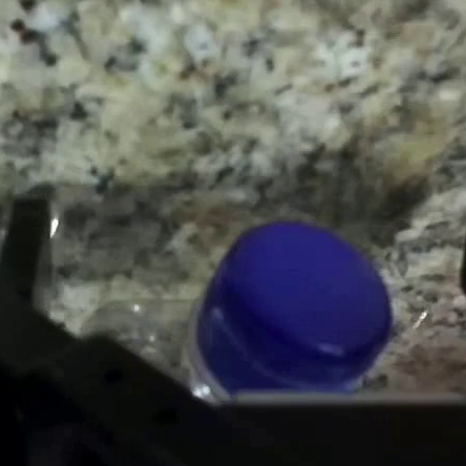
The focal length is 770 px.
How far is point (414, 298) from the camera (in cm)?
19.5
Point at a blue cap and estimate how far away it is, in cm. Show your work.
Location: (294, 315)
Endpoints: (200, 309), (390, 304)
Apparent size = √((390 - 200)² + (309 - 304)²) = 190 px
Real size ≈ 3.2 cm
Distance from the camera = focal length × real size / apparent size = 770 × 3.2 / 190 = 13.0 cm
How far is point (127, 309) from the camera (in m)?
0.194
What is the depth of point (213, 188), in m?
0.163
